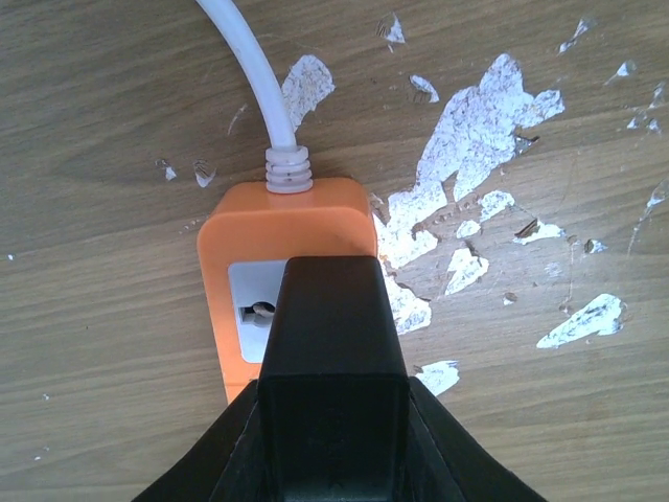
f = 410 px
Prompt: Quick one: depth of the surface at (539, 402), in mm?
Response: Approximately 167 millimeters.

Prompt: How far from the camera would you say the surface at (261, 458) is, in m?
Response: That's 0.071 meters.

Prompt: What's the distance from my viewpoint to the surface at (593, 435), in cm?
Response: It's roughly 17.4 centimeters from the lens.

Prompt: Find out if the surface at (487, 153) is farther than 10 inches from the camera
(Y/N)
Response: N

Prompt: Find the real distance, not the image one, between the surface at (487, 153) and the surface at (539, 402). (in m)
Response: That's roughly 0.107 meters.

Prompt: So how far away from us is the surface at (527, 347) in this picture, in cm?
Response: Depth: 15.6 centimeters.

